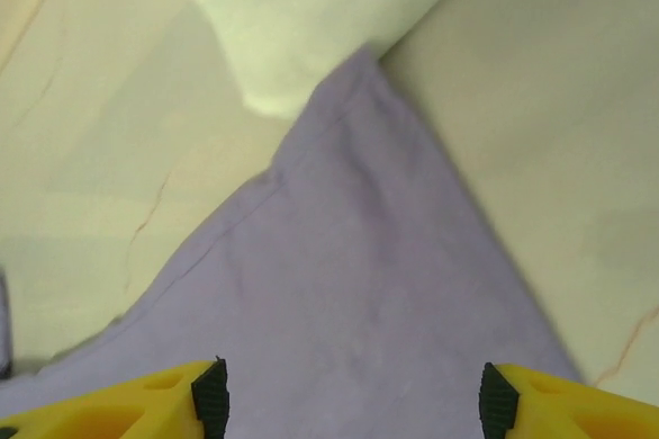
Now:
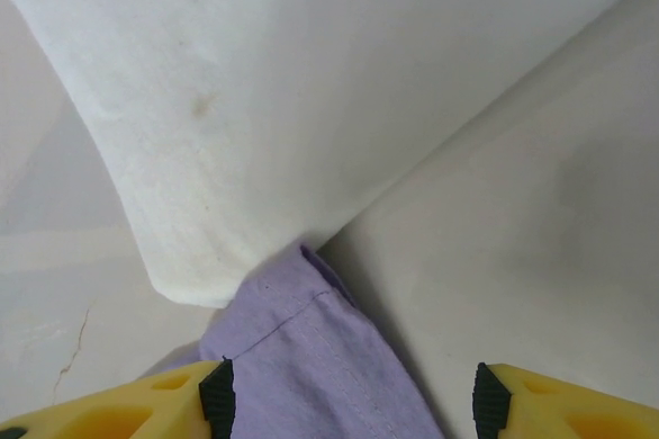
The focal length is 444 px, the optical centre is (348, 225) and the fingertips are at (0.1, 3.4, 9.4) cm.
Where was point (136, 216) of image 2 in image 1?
[236, 53]
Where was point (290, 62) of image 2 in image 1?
out of view
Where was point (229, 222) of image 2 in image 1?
[309, 45]
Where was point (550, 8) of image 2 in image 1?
out of view
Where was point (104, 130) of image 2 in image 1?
out of view
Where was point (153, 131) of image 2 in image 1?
out of view
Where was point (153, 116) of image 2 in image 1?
out of view
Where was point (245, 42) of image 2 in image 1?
out of view
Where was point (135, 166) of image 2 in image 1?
[238, 18]
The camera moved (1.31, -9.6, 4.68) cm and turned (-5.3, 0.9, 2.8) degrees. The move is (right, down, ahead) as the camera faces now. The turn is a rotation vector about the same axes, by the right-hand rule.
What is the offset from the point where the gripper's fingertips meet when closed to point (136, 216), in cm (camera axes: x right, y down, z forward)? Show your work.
Match in image 1: (236, 53)
Lens distortion: small
With the camera's turn undone = (236, 53) rotated by (5.3, -0.9, -2.8) degrees = (214, 9)
Disparity in y = 9 - 216 = -207 px
Pixels from centre = 9 - 225 = -216 px
Depth = (focal length * move down - pixels from centre * move ahead) / disparity = (444 * (-9.6) - (-216) * 4.68) / (-207) = (-4262.4 - (-1010.88)) / (-207) = -3251.52 / (-207) = 15.7 cm
Right of the camera = (x - centre x) * depth / focal length = (136 - 348) * 15.7 / 444 = -7.5 cm
Down from the camera = (y - centre y) * depth / focal length = (216 - 225) * 15.7 / 444 = -0.3 cm
Offset = (right, down, depth) - fingertips = (-7.5, -0.3, 15.7) - (0.1, 3.4, 9.4) = (-7.6, -3.7, 6.3) cm
Would the fingertips close on that exact spot? no
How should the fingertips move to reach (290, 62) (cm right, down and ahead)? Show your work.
Match in image 1: out of view, so can't triangulate
Depth ≈ 12.5 cm
Right of the camera = (x - centre x) * depth / focal length = (290 - 348) * 12.5 / 444 = -1.6 cm
Down from the camera = (y - centre y) * depth / focal length = (62 - 225) * 12.5 / 444 = -4.6 cm
Offset = (right, down, depth) - fingertips = (-1.6, -4.6, 12.5) - (0.1, 3.4, 9.4) = (-1.7, -8.0, 3.1) cm
Would the fingertips close on that exact spot? no
